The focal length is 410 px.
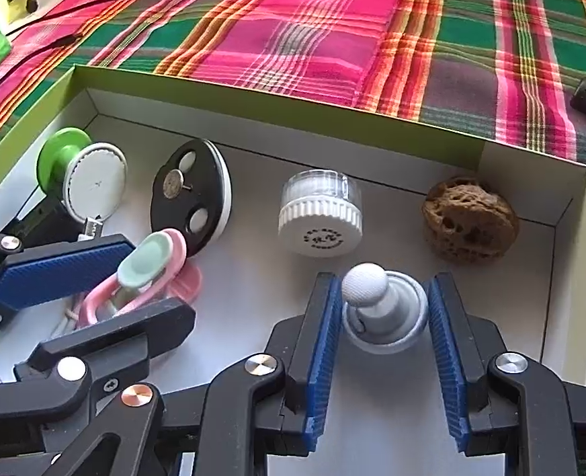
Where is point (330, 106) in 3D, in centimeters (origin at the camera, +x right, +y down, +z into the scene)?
(1.2, -4.4, 13.4)

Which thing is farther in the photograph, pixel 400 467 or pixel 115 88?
pixel 115 88

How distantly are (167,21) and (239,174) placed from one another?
0.585 feet

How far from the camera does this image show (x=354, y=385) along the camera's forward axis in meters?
0.119

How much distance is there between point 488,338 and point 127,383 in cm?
9.5

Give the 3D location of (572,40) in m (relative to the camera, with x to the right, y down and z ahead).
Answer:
(0.176, -0.125, 0.198)

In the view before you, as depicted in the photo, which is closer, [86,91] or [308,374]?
[308,374]

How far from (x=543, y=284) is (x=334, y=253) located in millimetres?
73

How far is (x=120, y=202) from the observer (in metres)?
0.173

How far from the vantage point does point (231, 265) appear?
148 mm

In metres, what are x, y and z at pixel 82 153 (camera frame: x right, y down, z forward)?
(-0.084, -0.029, 0.145)

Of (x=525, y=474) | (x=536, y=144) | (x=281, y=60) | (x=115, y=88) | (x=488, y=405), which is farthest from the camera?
(x=281, y=60)

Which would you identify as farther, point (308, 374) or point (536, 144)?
point (536, 144)

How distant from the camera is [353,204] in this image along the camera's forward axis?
0.126 metres

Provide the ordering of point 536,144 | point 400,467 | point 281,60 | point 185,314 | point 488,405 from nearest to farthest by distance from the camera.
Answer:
point 488,405, point 400,467, point 185,314, point 536,144, point 281,60

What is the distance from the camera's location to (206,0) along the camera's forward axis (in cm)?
27.4

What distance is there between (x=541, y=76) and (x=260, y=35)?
6.56 inches

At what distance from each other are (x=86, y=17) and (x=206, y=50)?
184 millimetres

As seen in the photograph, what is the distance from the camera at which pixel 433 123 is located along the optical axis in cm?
17.2

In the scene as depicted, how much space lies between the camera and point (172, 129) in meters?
0.186

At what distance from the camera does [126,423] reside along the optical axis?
0.228 feet

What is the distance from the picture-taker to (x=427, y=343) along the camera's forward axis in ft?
0.396

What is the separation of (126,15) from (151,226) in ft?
0.797
